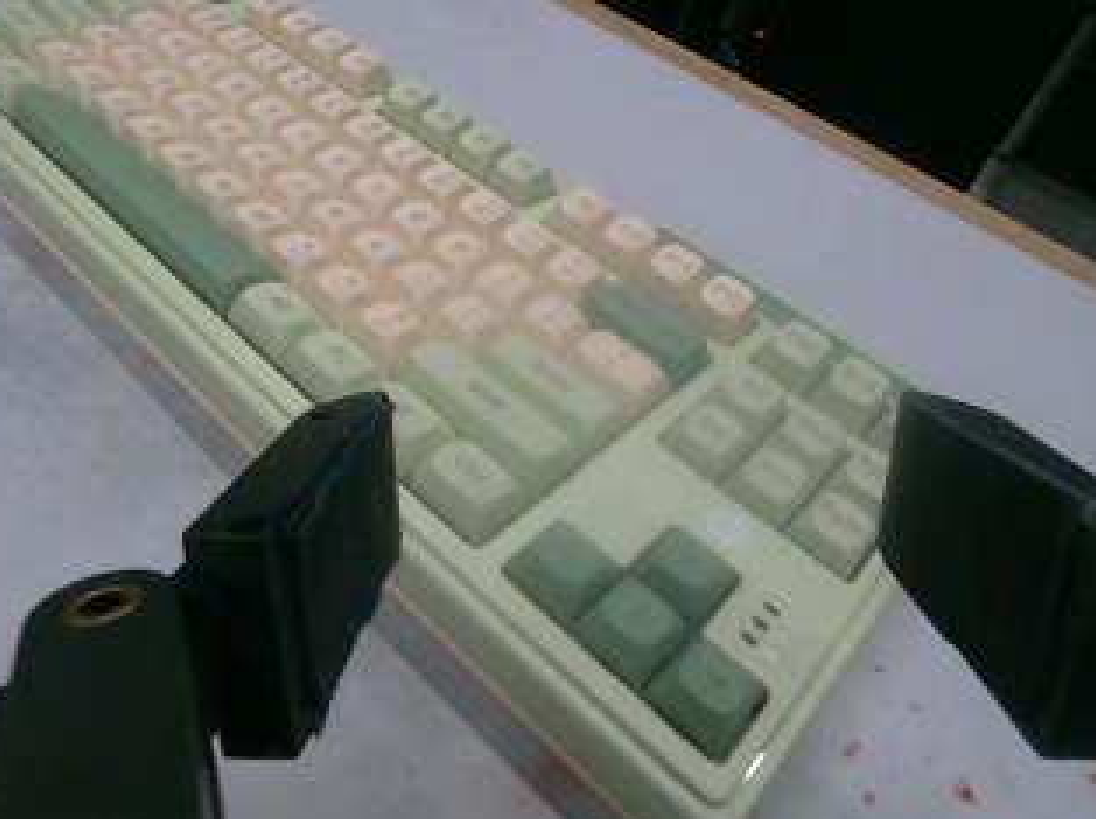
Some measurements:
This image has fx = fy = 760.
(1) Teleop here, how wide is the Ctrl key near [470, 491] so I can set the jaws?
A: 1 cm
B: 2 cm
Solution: B
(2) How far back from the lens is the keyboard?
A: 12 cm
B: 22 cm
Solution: B
